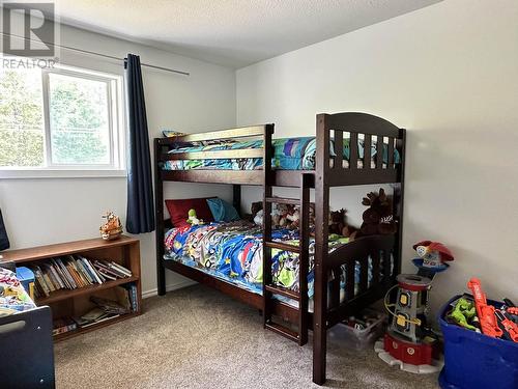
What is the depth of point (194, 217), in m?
3.08
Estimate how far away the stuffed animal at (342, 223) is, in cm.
265.6
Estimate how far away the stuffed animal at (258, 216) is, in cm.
307.1
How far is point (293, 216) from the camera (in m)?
2.79
